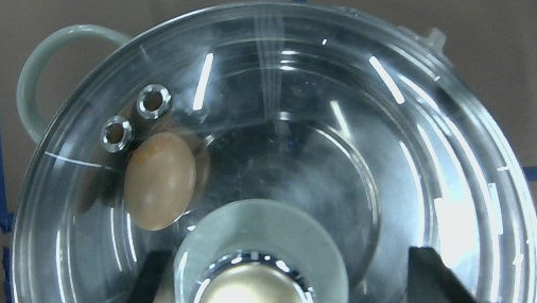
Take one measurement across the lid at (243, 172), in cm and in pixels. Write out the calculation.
Real size ~ 22.9 cm
Edge pixels: (29, 172), (521, 174)
Apparent size = sqrt((521 - 29)**2 + (174 - 172)**2) = 492 px
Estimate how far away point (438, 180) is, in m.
0.263
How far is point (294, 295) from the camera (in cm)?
16.8
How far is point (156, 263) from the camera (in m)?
0.140
